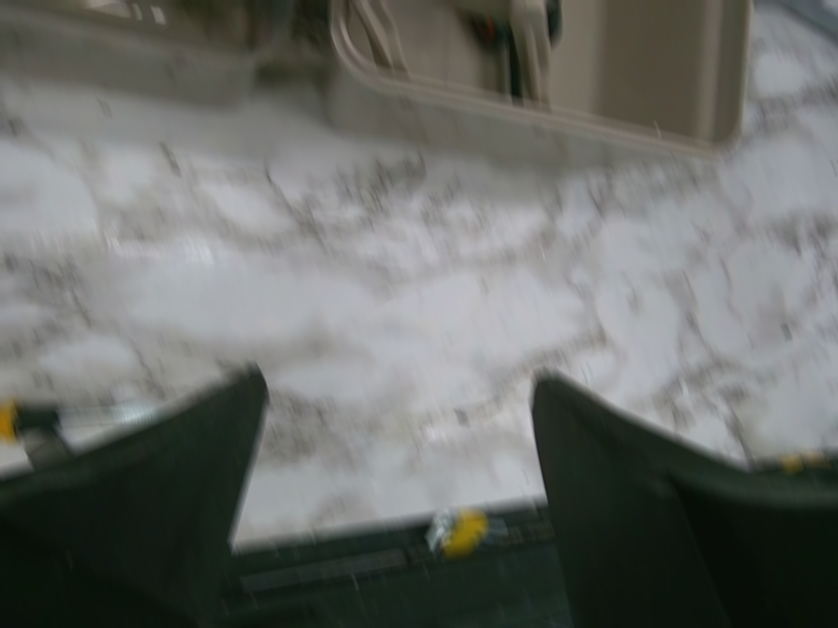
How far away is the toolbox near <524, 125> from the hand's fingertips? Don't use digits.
Fifteen centimetres
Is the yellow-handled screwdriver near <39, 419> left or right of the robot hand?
Left
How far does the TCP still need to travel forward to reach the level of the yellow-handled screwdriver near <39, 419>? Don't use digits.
Four centimetres
